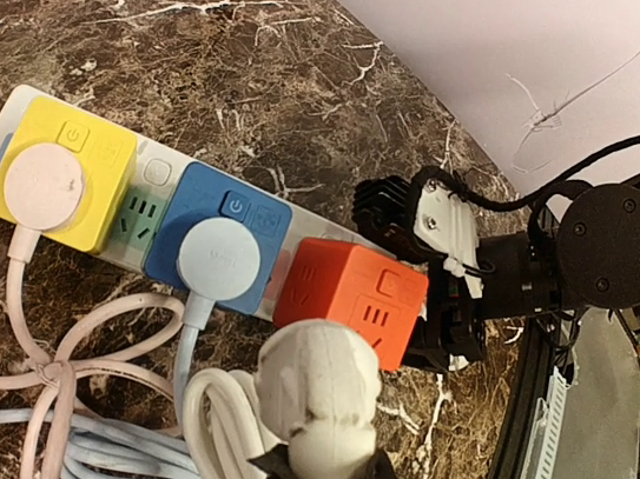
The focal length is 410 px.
Q1. What depth would a depth sensor at the camera report for the spot at [85, 396]?
A1. 0.196 m

Q2. what's the real distance the spot at [94, 337] to the spot at [85, 396]
A2. 0.036 m

Q3. camera to the spot at [496, 473] distance pls
A3. 0.337 m

